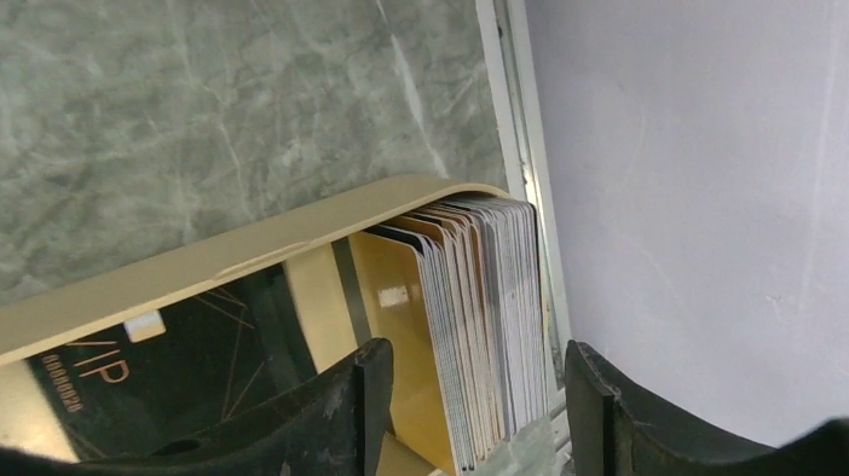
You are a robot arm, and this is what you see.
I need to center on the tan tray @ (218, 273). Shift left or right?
left

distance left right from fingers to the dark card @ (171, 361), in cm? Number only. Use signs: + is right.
-9.3

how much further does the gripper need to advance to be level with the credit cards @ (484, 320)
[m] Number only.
0.017

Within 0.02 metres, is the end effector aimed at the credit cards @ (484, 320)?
yep

